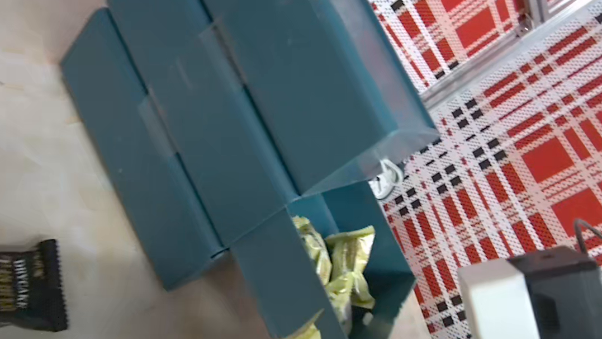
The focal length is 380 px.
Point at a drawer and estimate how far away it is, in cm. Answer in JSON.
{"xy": [140, 160], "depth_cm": 29.5}
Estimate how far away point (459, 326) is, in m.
0.793
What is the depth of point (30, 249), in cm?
22.8
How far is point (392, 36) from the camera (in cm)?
76.8
